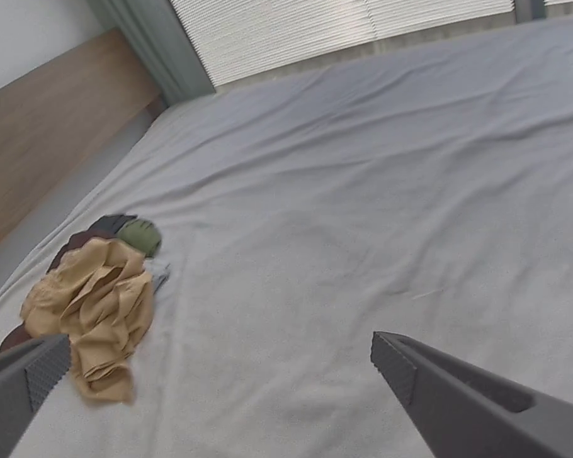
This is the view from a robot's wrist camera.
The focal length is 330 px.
the point at (120,26) z distance from camera ... 1145 mm
lens-to-point at (174,204) distance ... 776 mm
the point at (259,243) distance from viewpoint ... 587 mm
the point at (346,242) to the point at (28,304) straight line ... 569 mm
the point at (306,428) distance from viewpoint ... 350 mm
